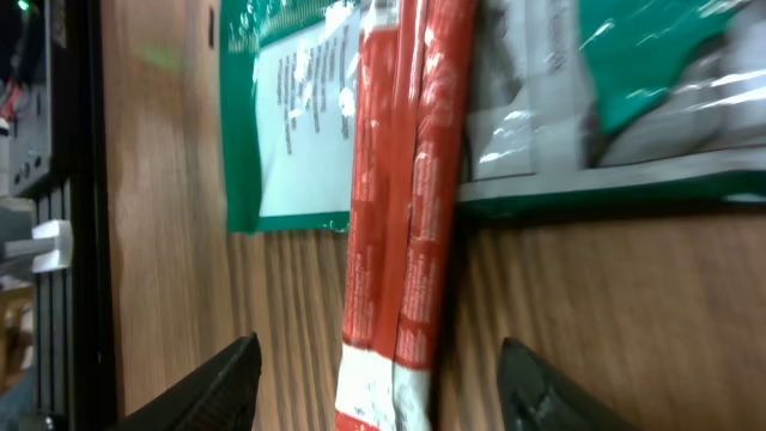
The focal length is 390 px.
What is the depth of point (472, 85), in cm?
9.3
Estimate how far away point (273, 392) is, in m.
0.144
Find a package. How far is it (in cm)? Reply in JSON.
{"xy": [415, 30], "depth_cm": 9.1}
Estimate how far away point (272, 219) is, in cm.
14.1
